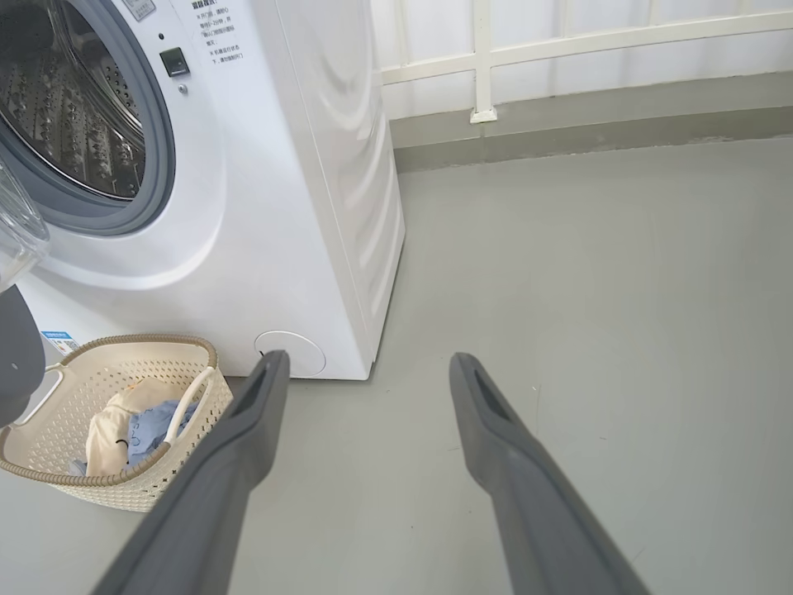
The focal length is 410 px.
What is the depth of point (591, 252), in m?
0.691
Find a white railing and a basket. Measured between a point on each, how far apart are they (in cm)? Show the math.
White railing: pixel (491, 56), depth: about 98.1 cm
Basket: pixel (39, 445), depth: about 54.1 cm
Gap across the image: about 109.7 cm
Depth gap = 98.1 - 54.1 = 44.0 cm
Straight-line distance = sqrt(gap across the image^2 + depth gap^2) = sqrt(109.7^2 + 44.0^2) = 118.2 cm
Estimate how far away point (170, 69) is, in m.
0.352
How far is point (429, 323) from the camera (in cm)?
65.6
